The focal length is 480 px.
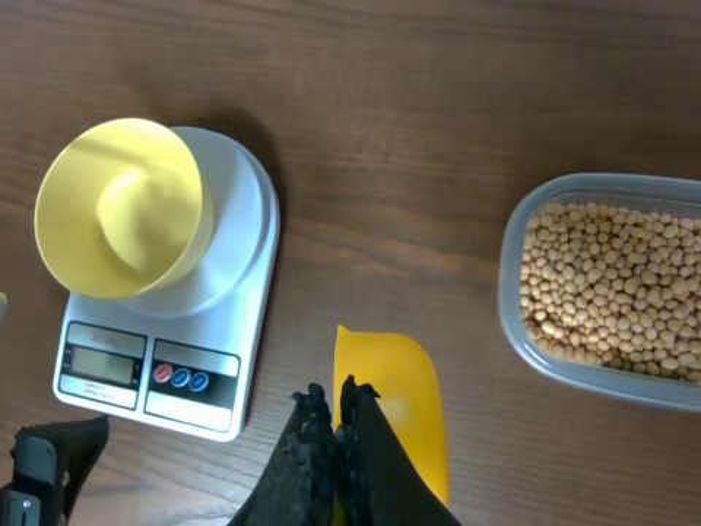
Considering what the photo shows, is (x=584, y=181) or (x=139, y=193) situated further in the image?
(x=139, y=193)

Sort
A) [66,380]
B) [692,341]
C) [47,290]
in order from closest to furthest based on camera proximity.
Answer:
[692,341]
[66,380]
[47,290]

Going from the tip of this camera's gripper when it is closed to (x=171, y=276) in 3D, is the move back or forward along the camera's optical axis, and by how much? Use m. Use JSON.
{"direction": "forward", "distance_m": 0.190}

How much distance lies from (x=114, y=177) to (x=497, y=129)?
0.284m

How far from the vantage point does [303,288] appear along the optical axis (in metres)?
0.353

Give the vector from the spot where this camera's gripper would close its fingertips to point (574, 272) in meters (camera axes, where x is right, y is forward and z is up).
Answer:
(0.135, 0.187, 0.029)

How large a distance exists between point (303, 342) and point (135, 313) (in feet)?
0.412

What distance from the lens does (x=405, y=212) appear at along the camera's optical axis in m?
0.355

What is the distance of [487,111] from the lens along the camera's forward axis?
1.186 ft

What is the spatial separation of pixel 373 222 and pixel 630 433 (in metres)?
0.218

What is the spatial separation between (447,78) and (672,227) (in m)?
0.187

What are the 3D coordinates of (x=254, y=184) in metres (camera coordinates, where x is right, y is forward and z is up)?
(-0.068, 0.331, 0.055)

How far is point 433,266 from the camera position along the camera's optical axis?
1.133 feet

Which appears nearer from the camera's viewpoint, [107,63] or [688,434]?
[688,434]

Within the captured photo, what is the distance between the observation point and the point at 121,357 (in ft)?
1.113

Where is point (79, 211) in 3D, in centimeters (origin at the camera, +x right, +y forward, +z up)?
(-19.2, 32.4, 3.7)

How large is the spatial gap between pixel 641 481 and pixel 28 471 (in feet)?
1.127

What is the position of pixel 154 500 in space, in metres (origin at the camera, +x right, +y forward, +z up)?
(-0.144, 0.337, -0.174)

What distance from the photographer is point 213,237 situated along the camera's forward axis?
1.067 ft

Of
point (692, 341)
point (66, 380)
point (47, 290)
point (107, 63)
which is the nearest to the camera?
point (692, 341)

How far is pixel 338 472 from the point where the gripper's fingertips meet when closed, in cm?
2.5

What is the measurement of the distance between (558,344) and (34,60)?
49.6 centimetres

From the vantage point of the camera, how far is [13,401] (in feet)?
1.191

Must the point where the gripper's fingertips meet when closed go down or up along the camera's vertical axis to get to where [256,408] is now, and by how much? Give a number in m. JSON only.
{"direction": "down", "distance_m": 0.071}

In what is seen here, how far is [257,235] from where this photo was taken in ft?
1.069

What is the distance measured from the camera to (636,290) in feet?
0.888

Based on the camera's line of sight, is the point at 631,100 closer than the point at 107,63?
Yes
